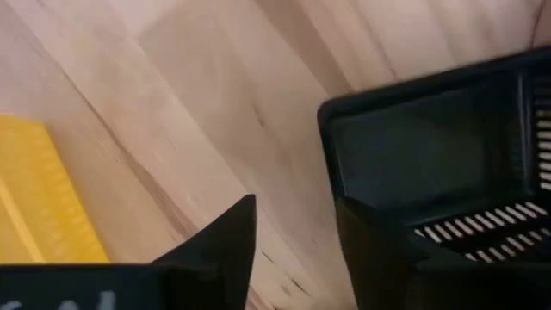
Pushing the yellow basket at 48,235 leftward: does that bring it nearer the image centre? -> No.
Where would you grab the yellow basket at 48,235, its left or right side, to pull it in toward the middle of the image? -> Right.
